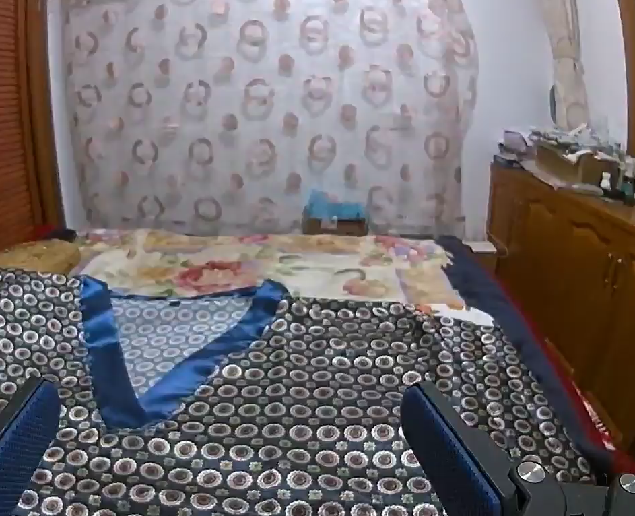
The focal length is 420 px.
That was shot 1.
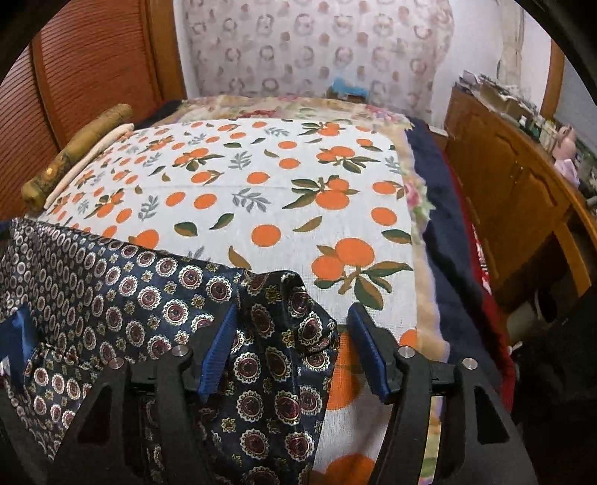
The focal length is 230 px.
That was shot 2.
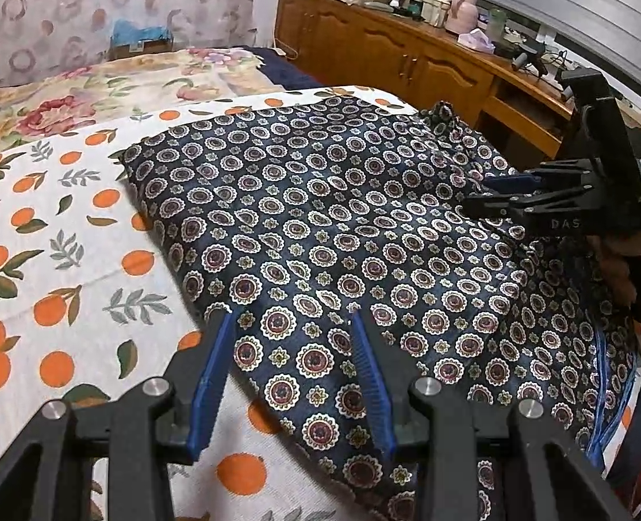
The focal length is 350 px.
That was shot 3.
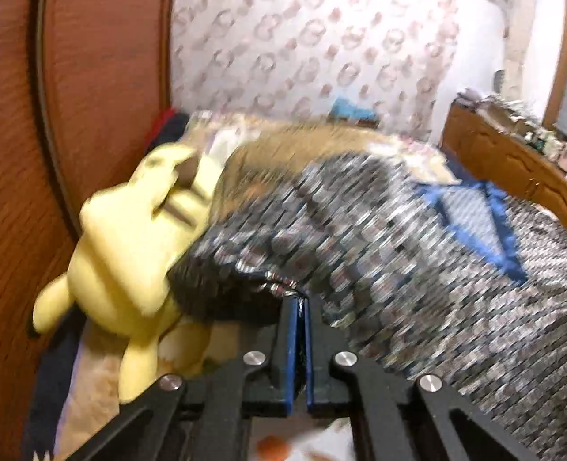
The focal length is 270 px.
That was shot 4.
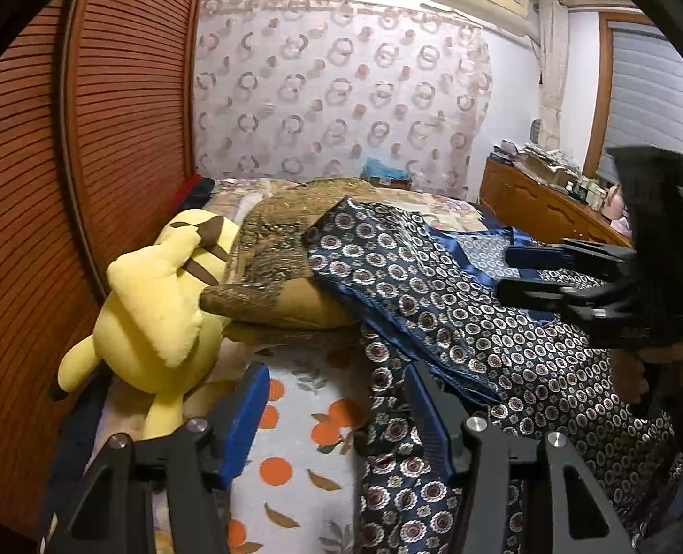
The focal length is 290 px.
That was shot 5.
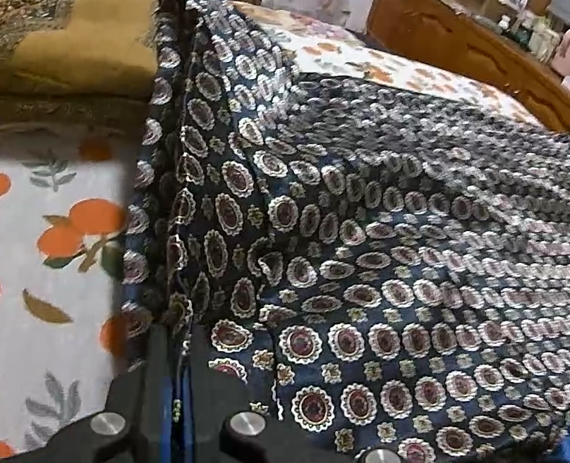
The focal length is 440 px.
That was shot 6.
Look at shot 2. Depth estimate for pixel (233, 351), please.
about 0.3 ft
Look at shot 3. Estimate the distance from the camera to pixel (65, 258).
about 0.6 ft
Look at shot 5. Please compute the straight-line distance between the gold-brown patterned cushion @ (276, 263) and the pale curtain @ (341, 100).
about 6.3 ft
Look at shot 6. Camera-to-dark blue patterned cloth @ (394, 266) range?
about 0.7 ft
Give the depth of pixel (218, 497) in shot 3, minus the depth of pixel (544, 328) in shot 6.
-0.3 ft
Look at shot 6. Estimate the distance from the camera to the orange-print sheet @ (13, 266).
about 0.5 ft
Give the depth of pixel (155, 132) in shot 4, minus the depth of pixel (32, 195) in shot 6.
2.5 ft
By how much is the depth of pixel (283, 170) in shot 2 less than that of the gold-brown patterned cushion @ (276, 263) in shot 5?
0.2 ft
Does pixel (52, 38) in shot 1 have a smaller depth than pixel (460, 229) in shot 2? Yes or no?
no
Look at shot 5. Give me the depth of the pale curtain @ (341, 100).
about 5.8 ft
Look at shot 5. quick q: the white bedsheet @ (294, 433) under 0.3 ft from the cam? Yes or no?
no
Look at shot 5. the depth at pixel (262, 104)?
about 5.6 ft
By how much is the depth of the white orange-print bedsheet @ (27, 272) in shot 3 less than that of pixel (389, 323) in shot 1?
0.9 ft
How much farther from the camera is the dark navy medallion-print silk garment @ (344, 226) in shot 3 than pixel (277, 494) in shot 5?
0.3 ft
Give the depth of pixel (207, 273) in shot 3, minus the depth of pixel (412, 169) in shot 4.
-3.1 ft
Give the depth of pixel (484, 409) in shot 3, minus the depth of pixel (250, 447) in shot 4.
-0.2 ft
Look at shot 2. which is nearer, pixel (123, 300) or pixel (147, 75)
pixel (123, 300)
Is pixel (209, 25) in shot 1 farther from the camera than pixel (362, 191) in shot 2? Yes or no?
yes
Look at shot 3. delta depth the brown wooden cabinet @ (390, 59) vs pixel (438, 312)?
about 3.8 ft
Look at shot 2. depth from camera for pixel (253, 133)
about 0.9 ft
